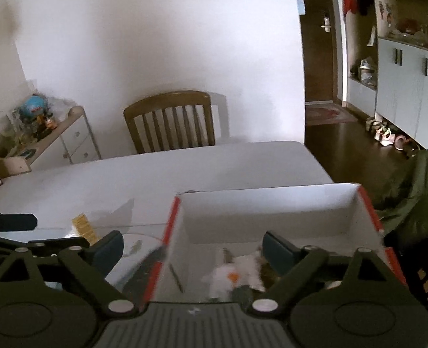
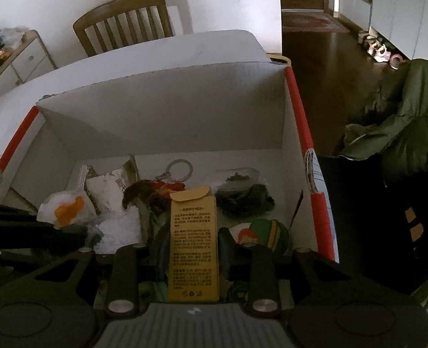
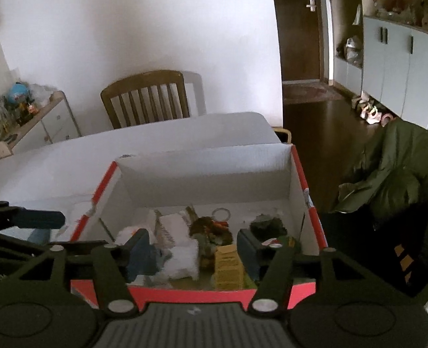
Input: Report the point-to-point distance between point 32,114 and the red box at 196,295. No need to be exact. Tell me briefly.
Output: Close to 129 cm.
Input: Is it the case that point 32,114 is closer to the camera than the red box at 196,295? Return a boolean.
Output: false
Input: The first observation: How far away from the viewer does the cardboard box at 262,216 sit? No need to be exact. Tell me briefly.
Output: 35 cm, roughly.
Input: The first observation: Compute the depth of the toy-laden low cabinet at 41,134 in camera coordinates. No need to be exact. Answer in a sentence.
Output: It's roughly 97 cm from the lens.
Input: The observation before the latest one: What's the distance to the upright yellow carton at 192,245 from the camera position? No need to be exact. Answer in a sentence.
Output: Its depth is about 13 cm.
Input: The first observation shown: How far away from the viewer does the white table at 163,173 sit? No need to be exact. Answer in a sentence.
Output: It's roughly 59 cm from the lens.
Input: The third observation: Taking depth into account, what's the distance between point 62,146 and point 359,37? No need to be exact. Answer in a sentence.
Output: It comes to 267 cm.
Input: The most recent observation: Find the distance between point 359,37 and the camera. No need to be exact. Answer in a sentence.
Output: The camera is 189 cm from point 359,37.
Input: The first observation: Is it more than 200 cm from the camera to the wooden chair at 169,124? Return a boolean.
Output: false
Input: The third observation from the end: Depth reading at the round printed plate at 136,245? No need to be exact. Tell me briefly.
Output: Roughly 41 cm.
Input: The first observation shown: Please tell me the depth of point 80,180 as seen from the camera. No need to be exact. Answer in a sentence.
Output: It's about 62 cm away.
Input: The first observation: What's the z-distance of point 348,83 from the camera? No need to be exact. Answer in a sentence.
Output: The camera is 246 cm from point 348,83.
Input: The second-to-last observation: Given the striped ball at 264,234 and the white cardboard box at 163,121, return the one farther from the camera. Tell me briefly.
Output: Probably the white cardboard box.
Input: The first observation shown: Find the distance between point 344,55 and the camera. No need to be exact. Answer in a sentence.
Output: It's roughly 231 cm from the lens.
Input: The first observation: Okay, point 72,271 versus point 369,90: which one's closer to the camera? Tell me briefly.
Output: Point 72,271.
